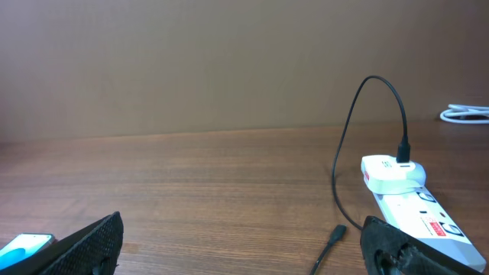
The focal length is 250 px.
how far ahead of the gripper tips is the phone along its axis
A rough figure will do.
19cm.
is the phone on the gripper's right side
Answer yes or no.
No.
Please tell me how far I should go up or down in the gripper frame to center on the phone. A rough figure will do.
Down: 22cm.
